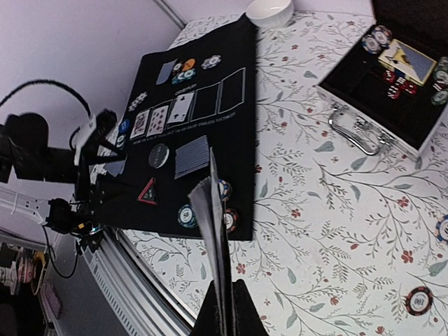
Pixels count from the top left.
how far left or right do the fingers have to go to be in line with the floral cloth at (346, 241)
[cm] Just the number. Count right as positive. +16.6
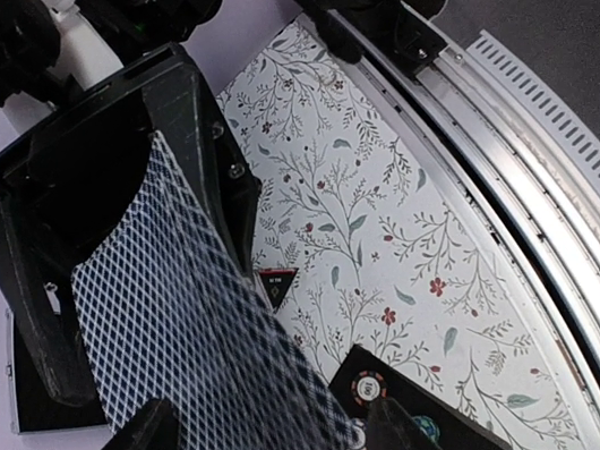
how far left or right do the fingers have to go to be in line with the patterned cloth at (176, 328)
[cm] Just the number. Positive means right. -2.2
